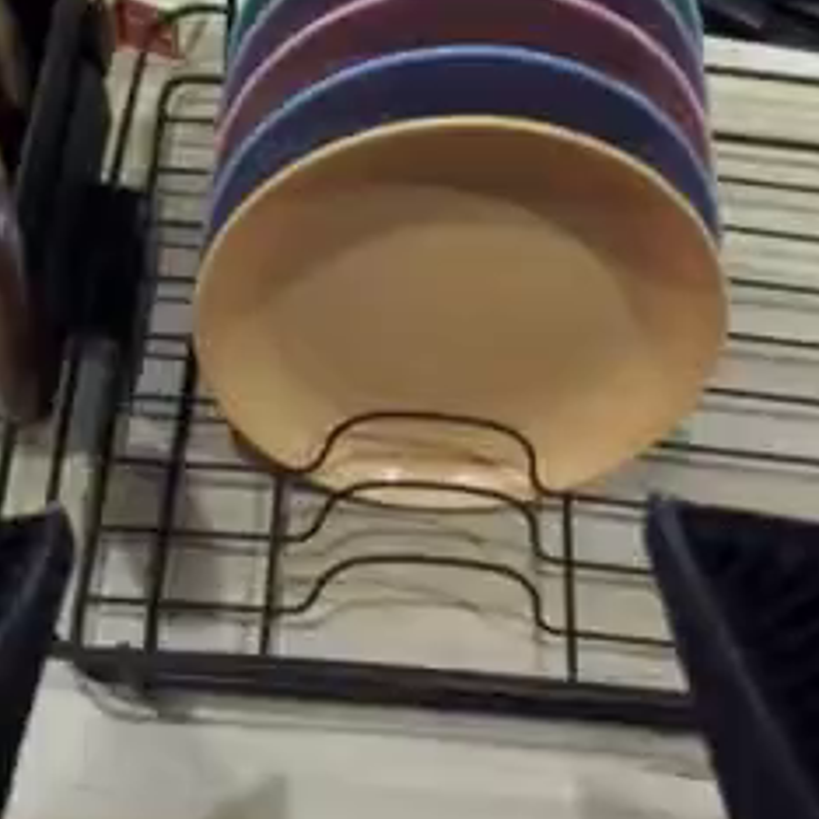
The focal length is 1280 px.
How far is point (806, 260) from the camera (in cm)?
57.6
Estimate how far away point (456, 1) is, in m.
0.39
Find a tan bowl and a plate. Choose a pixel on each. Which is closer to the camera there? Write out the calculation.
Tan bowl: at (460, 271), depth ≈ 42.8 cm
Plate: at (439, 12), depth ≈ 38.5 cm
Depths: 38.5 < 42.8
Answer: plate
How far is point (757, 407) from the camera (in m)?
0.54
